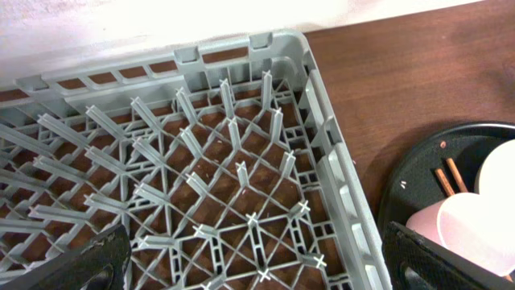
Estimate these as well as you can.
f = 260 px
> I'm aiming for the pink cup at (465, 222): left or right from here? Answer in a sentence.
Horizontally, the pink cup at (465, 222) is offset from the gripper to the right.
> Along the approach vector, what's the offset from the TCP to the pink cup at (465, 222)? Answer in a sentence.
Along the tool axis, the pink cup at (465, 222) sits beyond the tool tip by 0.129 metres.
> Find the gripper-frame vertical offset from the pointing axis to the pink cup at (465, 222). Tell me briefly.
Move the gripper 0.112 metres down.
